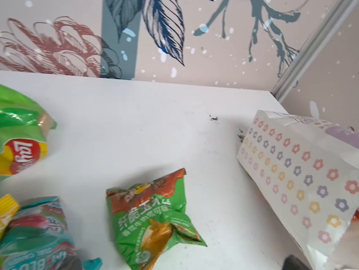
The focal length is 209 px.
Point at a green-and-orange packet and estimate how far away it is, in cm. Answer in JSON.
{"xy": [155, 219], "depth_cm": 27.4}
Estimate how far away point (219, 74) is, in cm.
67.3
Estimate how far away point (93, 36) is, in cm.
46.5
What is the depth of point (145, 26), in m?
0.490
